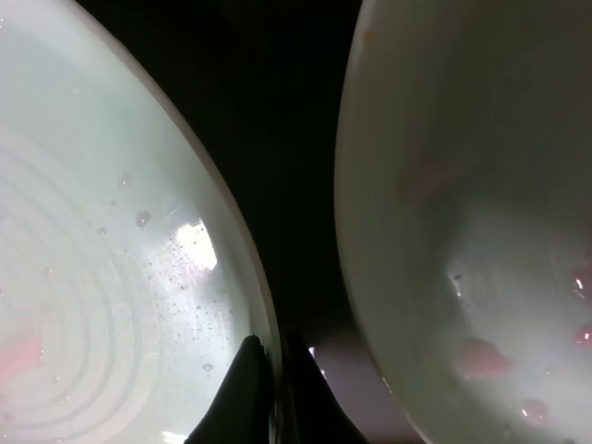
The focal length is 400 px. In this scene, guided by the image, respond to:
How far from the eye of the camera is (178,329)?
3.98 inches

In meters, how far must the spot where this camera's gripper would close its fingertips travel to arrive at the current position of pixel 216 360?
0.01

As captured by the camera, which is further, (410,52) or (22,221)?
(22,221)

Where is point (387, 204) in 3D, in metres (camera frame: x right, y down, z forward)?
(0.018, -0.004, 0.082)

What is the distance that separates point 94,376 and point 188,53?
3.54 inches

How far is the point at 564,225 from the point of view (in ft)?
0.27

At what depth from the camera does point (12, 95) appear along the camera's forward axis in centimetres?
8.8

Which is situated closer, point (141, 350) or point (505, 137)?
point (505, 137)

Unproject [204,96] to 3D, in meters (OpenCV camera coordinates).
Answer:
(-0.019, -0.026, 0.081)

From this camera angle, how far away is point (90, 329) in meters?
0.10

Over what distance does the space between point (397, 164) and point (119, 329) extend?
0.265ft

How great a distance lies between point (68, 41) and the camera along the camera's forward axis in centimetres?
8.2

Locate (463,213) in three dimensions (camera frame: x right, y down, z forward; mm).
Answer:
(33, -2, 82)

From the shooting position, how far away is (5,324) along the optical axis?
10.5 cm

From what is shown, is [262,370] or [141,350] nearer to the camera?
[262,370]

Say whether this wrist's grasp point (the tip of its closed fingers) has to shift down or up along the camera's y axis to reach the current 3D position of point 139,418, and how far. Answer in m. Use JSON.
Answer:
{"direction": "down", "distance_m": 0.023}

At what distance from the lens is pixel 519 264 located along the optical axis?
8.5 centimetres

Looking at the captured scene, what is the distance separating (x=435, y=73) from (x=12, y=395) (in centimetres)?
14.1

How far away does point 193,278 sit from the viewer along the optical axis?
9.6cm

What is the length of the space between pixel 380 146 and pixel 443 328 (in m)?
0.04

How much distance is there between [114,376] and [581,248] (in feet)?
0.38

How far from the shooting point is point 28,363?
108 mm

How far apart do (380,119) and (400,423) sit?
8.0 centimetres

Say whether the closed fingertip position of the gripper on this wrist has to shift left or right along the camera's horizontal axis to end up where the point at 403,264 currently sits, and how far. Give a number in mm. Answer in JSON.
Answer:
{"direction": "right", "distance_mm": 30}

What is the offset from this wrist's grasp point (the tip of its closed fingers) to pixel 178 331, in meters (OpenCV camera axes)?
(-0.022, -0.006, 0.007)
